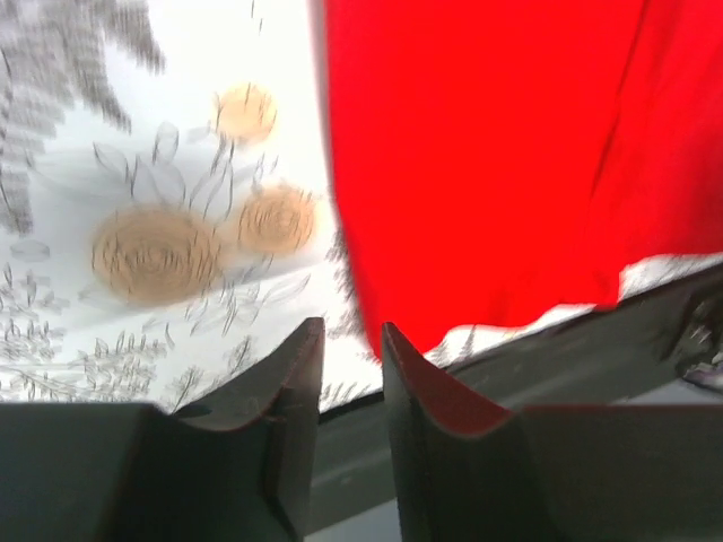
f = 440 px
* **depth reading for the spot at pixel [435, 221]:** 177 millimeters
* **depth of the spot at pixel [653, 27]:** 163 millimeters
* **the spot at pixel [275, 435] depth value:** 61 millimeters
* **distance camera to the spot at pixel [167, 22]:** 111 millimeters
